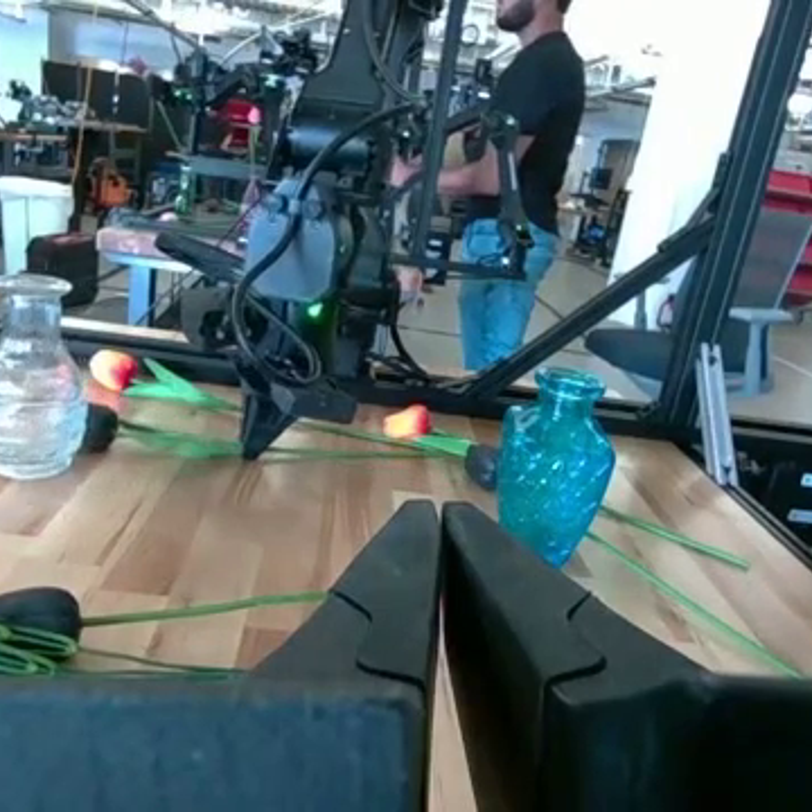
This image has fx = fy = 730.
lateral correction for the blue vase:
Right.
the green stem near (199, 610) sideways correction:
Left 0.107m.
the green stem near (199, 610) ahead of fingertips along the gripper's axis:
0.238m.
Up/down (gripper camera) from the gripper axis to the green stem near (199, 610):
Down.
